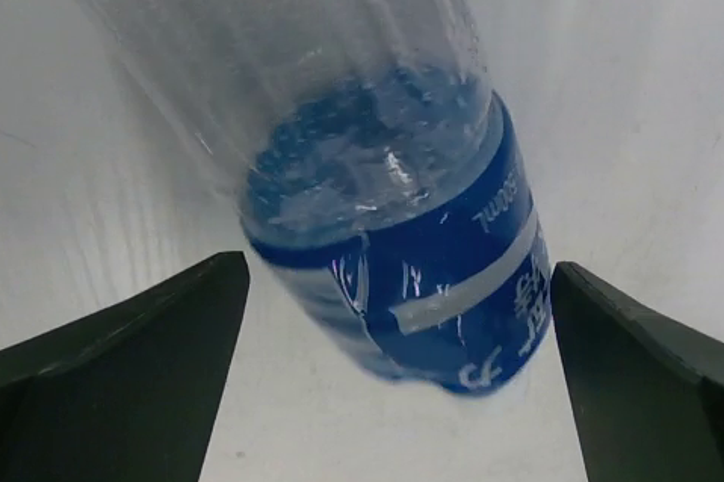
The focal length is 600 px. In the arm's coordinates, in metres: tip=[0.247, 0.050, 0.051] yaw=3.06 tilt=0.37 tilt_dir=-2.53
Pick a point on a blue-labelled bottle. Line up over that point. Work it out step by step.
Blue-labelled bottle: pixel (404, 233)
Spot straight below the gripper: (395, 262)
Error right in the picture ≈ -0.002 m
Error up in the picture ≈ 0.025 m
Picture right, in the arm's axes = (cos(yaw), sin(yaw)) = (cos(3.06), sin(3.06)) = (-0.997, 0.082)
Picture up, in the arm's axes = (-sin(yaw), cos(yaw)) = (-0.082, -0.997)
Move = error right · picture right + error up · picture up = -0.002 · (-0.997, 0.082) + 0.025 · (-0.082, -0.997) = (0.000, -0.025) m
Target = tip + move = (0.247, 0.050) + (0.000, -0.025) = (0.247, 0.025) m
Distance to move = √(0.000² + (-0.025)²) = 0.025 m
Already lined up (within 0.02 m)? 0.025 ≥ 0.02, so no
